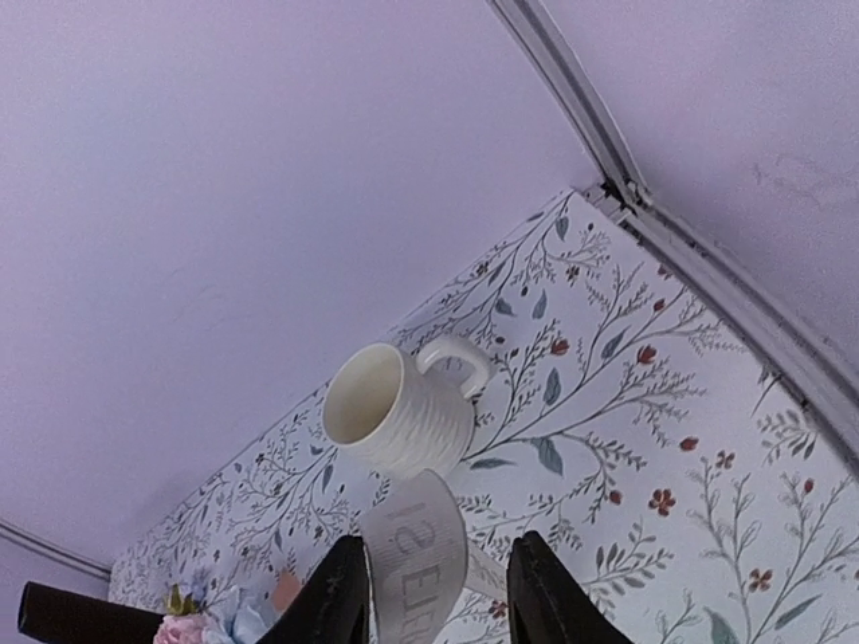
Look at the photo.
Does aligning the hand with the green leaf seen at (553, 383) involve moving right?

yes

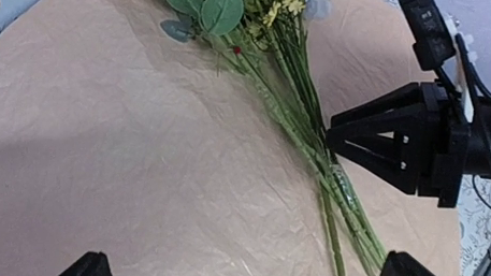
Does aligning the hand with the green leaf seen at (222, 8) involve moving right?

no

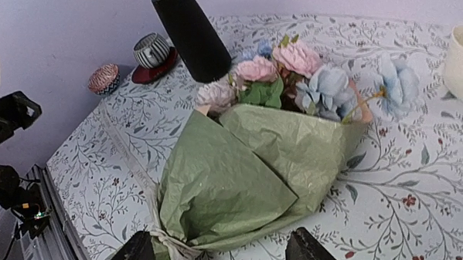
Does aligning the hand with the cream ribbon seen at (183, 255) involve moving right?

no

